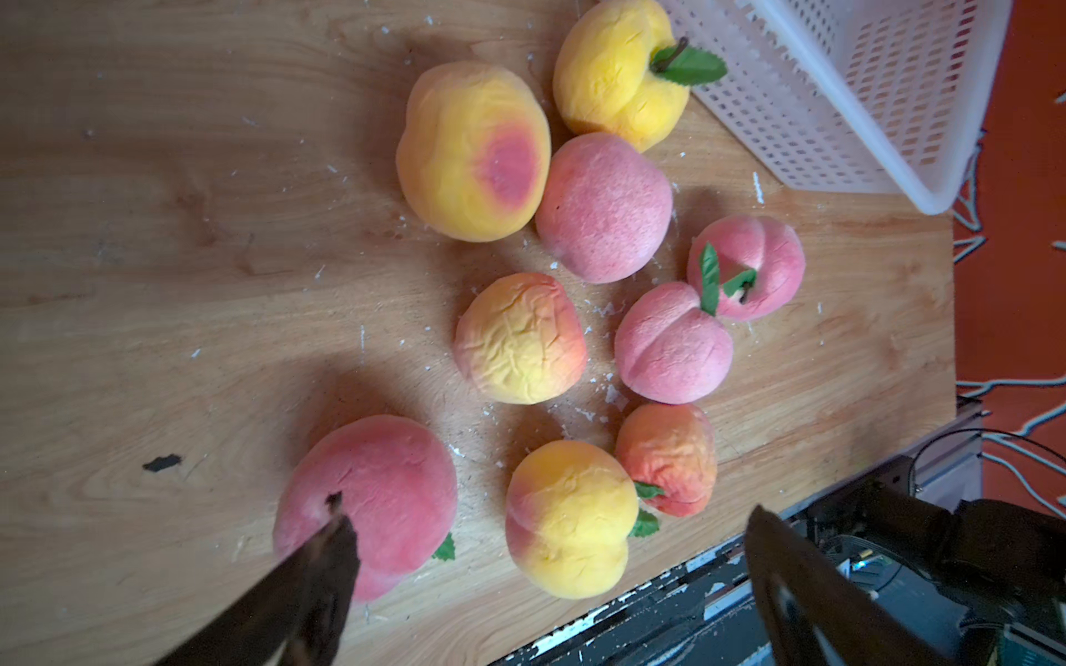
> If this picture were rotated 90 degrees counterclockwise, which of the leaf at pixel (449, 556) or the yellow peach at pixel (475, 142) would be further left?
The yellow peach
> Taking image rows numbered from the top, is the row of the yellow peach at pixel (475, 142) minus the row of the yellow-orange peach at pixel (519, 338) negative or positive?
Negative
